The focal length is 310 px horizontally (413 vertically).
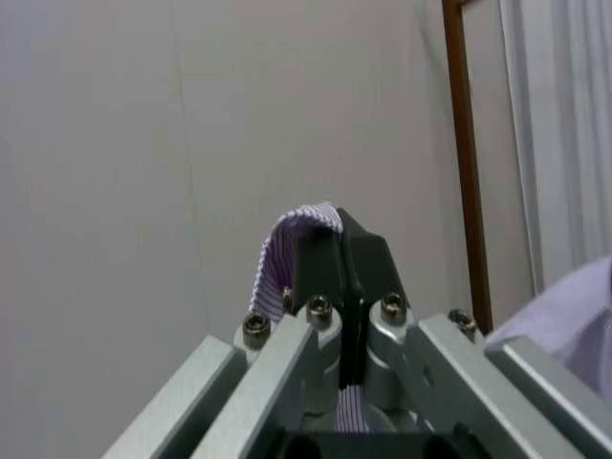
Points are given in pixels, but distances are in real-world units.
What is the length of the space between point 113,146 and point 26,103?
122 millimetres

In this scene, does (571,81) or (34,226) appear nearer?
(34,226)

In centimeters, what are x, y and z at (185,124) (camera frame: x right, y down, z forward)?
(-22.1, -15.1, 57.9)

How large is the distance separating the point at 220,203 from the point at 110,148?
19.8 centimetres

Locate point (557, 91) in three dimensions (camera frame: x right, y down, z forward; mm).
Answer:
(837, -347, 1008)

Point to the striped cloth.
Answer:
[288, 253]

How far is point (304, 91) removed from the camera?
0.696m

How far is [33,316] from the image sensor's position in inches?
19.03

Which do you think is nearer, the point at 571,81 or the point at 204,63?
the point at 204,63

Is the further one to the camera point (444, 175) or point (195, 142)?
point (444, 175)

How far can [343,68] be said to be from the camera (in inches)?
29.42

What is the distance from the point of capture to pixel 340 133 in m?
0.742

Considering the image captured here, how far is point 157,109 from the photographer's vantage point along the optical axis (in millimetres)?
556

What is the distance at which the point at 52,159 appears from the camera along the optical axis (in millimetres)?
487

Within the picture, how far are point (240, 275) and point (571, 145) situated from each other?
3.640ft

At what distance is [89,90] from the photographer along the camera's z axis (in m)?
0.509

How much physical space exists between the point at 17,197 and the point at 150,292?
0.726 feet

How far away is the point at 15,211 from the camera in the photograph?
468mm
